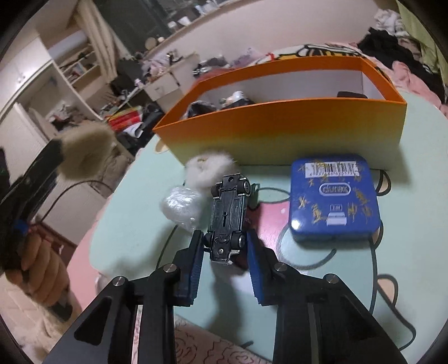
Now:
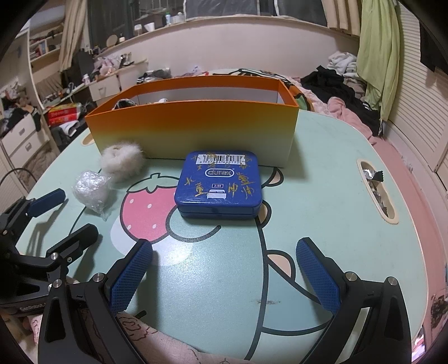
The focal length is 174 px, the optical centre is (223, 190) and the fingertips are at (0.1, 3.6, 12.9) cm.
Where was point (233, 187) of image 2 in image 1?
[352, 209]
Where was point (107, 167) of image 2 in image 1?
[197, 183]
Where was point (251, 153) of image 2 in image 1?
[360, 157]
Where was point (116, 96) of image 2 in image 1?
[183, 97]
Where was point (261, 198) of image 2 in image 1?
[379, 219]
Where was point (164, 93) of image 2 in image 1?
[236, 85]
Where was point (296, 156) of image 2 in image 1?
[400, 154]
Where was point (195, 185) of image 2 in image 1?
[311, 207]
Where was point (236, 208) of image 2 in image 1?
[356, 234]
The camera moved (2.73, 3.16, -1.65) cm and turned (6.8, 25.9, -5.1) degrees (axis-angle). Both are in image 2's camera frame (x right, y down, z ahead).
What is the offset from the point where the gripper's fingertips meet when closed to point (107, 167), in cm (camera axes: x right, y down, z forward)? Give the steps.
In image 1: (197, 183)
Lens distortion: too large to triangulate
Depth by eye ≈ 14.9 cm
Right of the camera ≈ -12.1 cm
Down from the camera ≈ -2.3 cm
From the fingertips = (right, down, depth) - fingertips = (-12.1, -2.3, 14.9) - (0.1, 3.6, 12.9) = (-12.2, -5.9, 2.0) cm
Between the fingers? no
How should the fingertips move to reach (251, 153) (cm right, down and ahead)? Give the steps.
In image 1: (360, 157)
Lens distortion: noticeable, but triangulation still works here
With the camera's turn undone = (360, 157) rotated by (-6.8, -25.9, 5.1) degrees = (261, 189)
Parallax in y = 189 - 153 = 36 px
Pixels from centre = 189 - 190 = -1 px
Depth = (focal length * move down - pixels from centre * move ahead) / parallax = (174 * 3.16 - (-1) * (-1.65)) / 36 = (549.84 - 1.65) / 36 = 548.19 / 36 = 15.2 cm
Right of the camera = (x - centre x) * depth / focal length = (251 - 223) * 15.2 / 174 = 2.4 cm
Down from the camera = (y - centre y) * depth / focal length = (153 - 190) * 15.2 / 174 = -3.2 cm
From the fingertips = (right, down, depth) - fingertips = (2.4, -3.2, 15.2) - (0.1, 3.6, 12.9) = (2.3, -6.8, 2.3) cm
Between the fingers? no
